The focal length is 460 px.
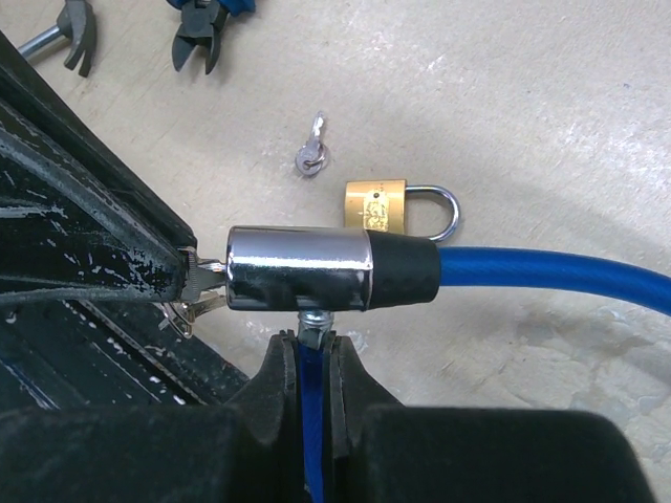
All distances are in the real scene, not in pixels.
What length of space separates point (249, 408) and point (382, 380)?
0.545 ft

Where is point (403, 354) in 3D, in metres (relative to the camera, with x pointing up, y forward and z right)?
(-0.053, 0.234, 0.035)

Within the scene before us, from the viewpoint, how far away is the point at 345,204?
23.6 centimetres

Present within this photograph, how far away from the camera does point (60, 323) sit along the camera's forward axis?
0.962 ft

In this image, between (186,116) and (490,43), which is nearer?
(490,43)

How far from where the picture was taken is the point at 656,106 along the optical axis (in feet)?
0.694

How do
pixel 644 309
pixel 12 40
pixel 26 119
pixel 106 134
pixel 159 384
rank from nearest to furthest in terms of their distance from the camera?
pixel 26 119 → pixel 644 309 → pixel 159 384 → pixel 106 134 → pixel 12 40

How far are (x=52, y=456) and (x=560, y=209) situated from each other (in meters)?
0.230

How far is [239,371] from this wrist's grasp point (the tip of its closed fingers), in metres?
0.128

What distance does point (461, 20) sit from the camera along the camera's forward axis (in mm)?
239

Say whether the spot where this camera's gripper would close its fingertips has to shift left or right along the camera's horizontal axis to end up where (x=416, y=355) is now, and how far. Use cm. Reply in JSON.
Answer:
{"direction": "right", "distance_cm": 4.8}

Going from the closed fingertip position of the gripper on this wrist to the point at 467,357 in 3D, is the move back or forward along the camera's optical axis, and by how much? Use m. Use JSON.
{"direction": "forward", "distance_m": 0.078}

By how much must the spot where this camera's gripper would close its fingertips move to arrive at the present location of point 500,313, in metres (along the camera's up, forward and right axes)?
(-0.002, 0.075, 0.087)

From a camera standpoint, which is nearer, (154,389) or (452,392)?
(452,392)

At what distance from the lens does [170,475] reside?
0.100ft

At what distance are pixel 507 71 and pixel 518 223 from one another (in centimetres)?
7.7

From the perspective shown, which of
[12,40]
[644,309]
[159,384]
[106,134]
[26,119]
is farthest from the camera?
[12,40]

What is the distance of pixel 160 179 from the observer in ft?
0.925

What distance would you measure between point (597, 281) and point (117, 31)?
31.7cm

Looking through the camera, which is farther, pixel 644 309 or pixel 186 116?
pixel 186 116

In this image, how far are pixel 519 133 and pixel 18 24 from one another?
35.4cm

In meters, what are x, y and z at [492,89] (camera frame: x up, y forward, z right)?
(0.082, 0.232, 0.079)

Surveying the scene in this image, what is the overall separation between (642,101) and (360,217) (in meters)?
0.141

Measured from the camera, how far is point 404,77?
245mm

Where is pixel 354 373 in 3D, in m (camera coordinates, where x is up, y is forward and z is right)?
(-0.028, 0.103, 0.004)

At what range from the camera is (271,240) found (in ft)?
0.409

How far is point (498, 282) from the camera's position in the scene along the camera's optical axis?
0.452 ft
